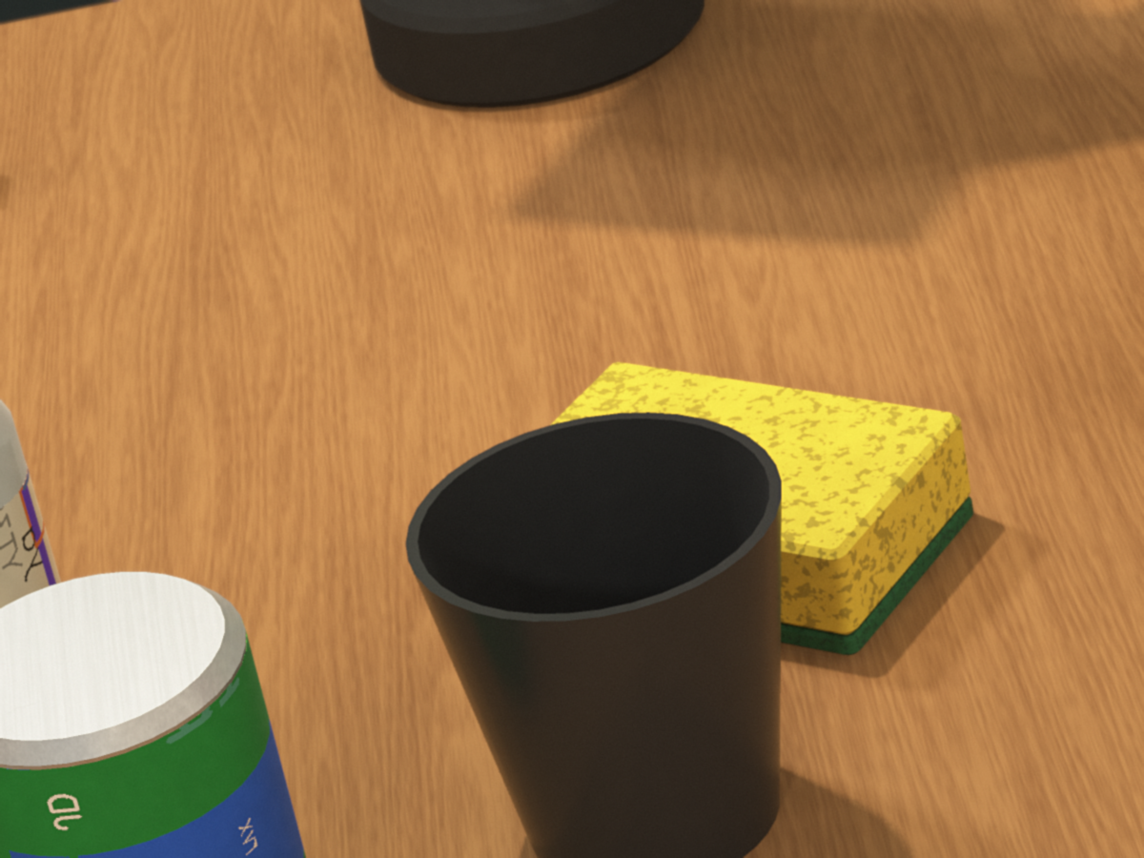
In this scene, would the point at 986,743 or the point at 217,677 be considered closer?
the point at 217,677

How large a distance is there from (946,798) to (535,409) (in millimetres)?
247

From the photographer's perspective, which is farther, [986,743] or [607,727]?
[986,743]

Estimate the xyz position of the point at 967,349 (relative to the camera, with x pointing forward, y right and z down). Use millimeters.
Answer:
(1106, 118, -24)

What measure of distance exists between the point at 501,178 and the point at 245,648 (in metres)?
0.446

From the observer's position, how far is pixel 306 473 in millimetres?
1112

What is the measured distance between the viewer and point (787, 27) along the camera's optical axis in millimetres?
1323

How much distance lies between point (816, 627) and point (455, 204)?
0.316 metres

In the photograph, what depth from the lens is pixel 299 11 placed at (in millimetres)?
1412

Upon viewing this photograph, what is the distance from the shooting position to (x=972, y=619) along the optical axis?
984 mm

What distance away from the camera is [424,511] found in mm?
904

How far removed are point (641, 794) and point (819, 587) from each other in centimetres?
10.7

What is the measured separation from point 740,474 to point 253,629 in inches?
7.53

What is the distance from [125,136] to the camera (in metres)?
1.342

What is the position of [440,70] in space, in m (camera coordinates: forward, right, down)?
(1.304, -0.046, -0.126)

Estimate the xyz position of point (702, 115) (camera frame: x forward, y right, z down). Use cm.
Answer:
(127.4, 4.5, -10.8)

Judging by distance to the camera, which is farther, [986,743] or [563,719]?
[986,743]

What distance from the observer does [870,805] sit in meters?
0.923

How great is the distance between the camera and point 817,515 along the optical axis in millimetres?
980

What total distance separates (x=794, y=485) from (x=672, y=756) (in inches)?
5.27

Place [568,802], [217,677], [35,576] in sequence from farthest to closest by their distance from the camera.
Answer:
[35,576]
[568,802]
[217,677]

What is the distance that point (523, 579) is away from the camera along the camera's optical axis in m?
0.934

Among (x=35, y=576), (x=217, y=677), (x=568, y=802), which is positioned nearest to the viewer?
(x=217, y=677)
